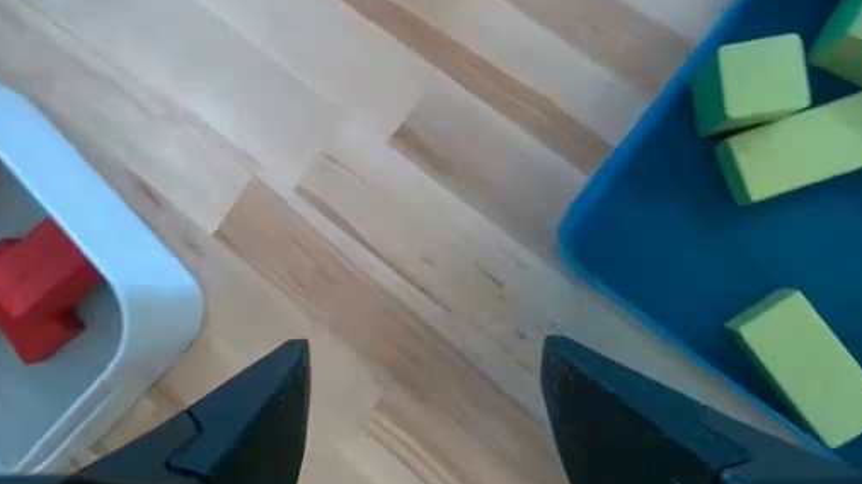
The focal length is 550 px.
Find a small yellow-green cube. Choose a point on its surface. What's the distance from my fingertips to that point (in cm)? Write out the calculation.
Where the fingertips would meet: at (433, 360), depth ≈ 10.9 cm
Small yellow-green cube: at (750, 86), depth ≈ 21.2 cm
Ahead = object depth - fingertip depth = 21.2 - 10.9 = 10.3 cm
Right of the fingertips ≈ 13.3 cm
Down from the fingertips ≈ -8.9 cm
Straight-line distance = sqrt(ahead^2 + right^2 + down^2) = sqrt(10.3^2 + 13.3^2 + (-8.9)^2) = 19.0 cm
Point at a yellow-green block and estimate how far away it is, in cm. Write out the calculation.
Pixel: (791, 346)
Opposite edges: (759, 304), (861, 431)
Span in pixels = sqrt((861 - 759)^2 + (431 - 304)^2) = 163 px
Real span ≈ 6.4 cm
Distance = focal length * real span / span in pixels = 550 * 6.4 / 163 = 21.6 cm
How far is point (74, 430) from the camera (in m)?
0.23
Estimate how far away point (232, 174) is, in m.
0.28
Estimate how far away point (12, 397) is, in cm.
29.7
